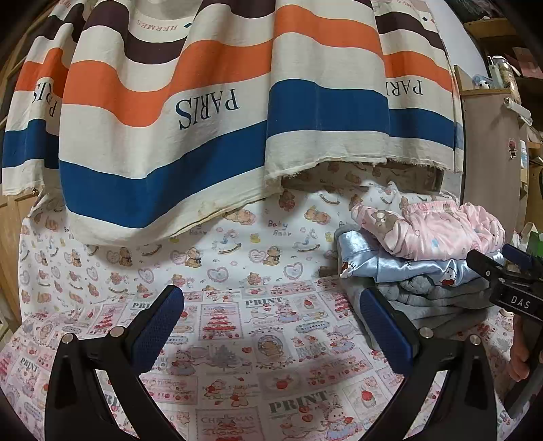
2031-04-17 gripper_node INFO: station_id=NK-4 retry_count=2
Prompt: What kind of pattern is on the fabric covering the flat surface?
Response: Small teddy bears and hearts

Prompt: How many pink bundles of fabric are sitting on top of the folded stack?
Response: Just one

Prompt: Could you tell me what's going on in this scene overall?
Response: A surface is covered with a printed sheet, and striped cloth hangs across the back. A stack of folded fabrics sits to the right, with a pink piece on top. Dark gripper fingers reach in from the bottom corners, and a hand and a black camera show at the right edge.

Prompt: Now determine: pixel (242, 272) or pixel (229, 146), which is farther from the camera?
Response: Pixel (242, 272)

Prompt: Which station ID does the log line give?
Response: The log line gives the station ID as NK-4.

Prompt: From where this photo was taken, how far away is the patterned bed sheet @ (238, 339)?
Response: 0.211 m

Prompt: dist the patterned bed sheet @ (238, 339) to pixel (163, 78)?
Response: 0.365 m

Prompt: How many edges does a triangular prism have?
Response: Nine edges

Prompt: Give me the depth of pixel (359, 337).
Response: 0.206 m

